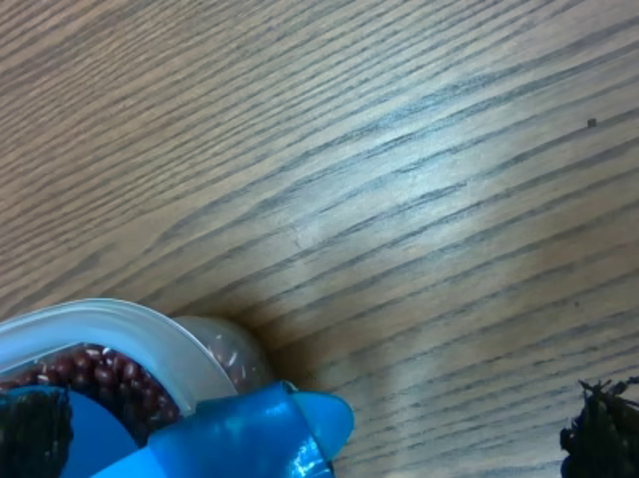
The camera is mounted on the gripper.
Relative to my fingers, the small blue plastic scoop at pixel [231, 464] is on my left.
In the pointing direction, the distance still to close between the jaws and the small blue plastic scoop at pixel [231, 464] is 1.0 centimeters.
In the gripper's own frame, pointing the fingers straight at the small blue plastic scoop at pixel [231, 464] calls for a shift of 2.1 centimeters left and 2.3 centimeters down.
